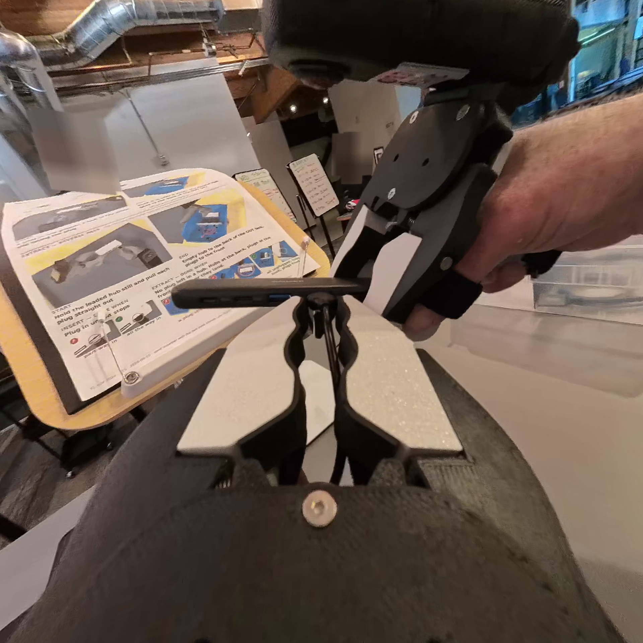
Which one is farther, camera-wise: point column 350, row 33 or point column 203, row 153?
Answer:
point column 203, row 153
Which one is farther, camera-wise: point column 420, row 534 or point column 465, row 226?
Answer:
point column 465, row 226
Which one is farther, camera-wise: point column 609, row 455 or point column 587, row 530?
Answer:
point column 609, row 455
